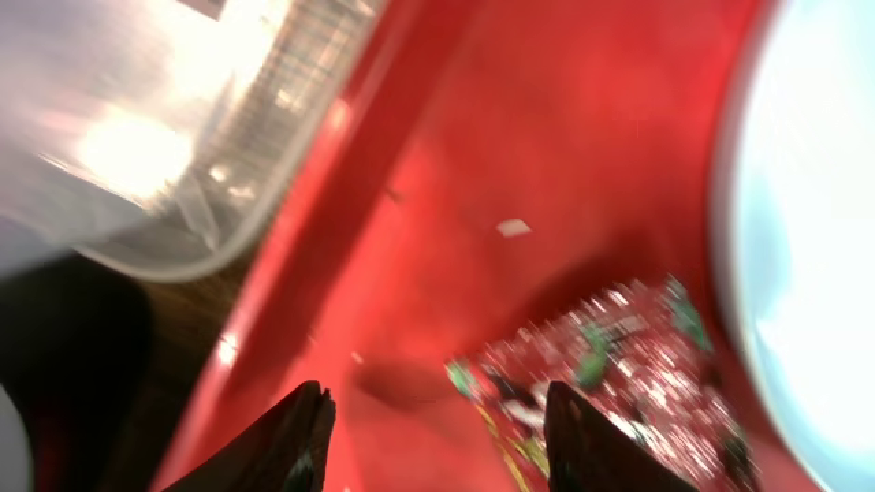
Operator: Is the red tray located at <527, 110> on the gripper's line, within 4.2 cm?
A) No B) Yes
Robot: A) No
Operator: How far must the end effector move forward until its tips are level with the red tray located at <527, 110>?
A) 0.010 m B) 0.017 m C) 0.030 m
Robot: C) 0.030 m
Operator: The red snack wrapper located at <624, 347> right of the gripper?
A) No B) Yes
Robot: B) Yes
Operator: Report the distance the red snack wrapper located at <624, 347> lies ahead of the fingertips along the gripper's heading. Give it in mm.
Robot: 11 mm
